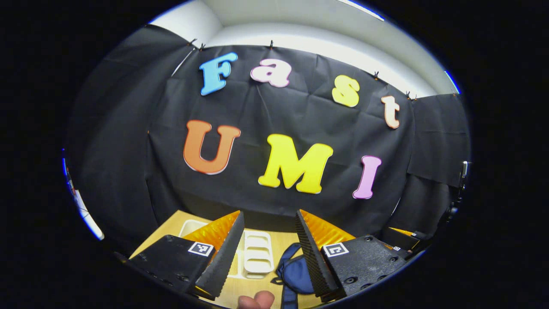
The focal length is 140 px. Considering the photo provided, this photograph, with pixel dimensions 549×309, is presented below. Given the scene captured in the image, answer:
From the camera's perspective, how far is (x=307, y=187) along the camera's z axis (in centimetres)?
67.4

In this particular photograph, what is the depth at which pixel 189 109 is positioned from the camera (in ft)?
1.88

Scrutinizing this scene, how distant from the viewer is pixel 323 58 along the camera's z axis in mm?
609

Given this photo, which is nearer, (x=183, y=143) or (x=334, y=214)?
(x=183, y=143)

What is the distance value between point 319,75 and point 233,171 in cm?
76.1

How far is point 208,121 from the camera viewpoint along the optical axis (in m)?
0.60

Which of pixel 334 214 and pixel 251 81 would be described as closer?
pixel 251 81

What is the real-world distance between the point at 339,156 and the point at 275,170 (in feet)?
1.13

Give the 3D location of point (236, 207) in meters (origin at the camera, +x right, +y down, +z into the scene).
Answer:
(-0.200, 0.315, 0.658)

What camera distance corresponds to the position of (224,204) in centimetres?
65.1

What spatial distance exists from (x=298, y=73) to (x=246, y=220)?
3.208ft

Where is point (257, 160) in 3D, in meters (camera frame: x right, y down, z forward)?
(-0.076, 0.024, 0.639)

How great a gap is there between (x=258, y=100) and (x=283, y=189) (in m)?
0.51

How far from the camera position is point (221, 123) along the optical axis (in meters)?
0.61

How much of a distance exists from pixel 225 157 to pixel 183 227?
0.41 meters

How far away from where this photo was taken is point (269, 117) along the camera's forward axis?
61.6 centimetres

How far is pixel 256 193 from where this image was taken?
660 mm

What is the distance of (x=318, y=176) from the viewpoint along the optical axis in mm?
671

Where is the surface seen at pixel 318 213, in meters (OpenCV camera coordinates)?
(0.256, 0.377, 0.692)

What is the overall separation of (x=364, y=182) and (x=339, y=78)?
0.71 metres
